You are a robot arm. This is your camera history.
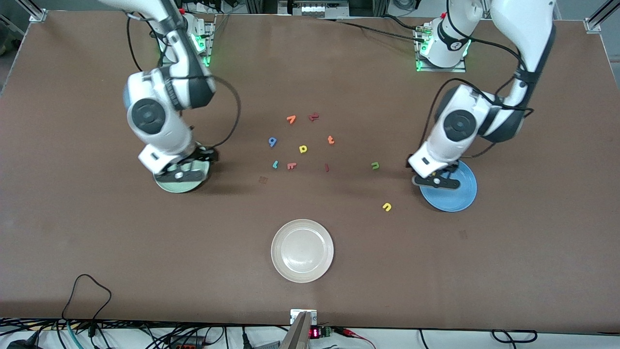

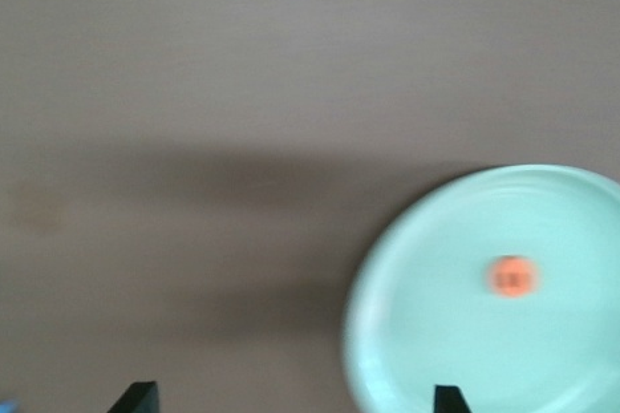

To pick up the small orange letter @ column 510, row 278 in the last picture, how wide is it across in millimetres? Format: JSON {"result_mm": 29}
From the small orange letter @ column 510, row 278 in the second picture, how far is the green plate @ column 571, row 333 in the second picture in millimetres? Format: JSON {"result_mm": 60}
